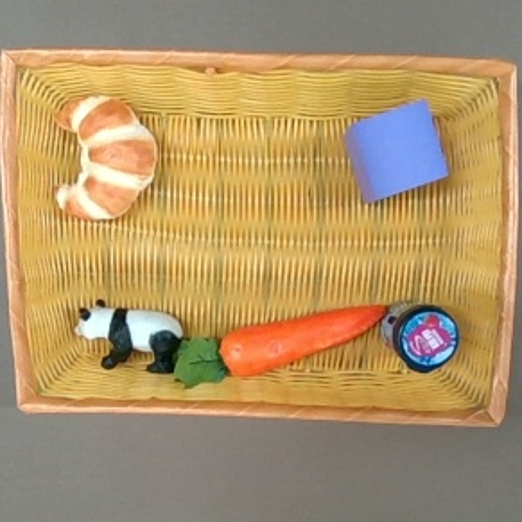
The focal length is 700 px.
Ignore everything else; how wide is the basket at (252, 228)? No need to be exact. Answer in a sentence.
That'd be about 28cm.
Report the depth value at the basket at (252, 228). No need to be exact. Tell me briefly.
Maybe 60cm.
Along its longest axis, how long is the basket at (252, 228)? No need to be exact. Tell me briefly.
Probably 40cm.
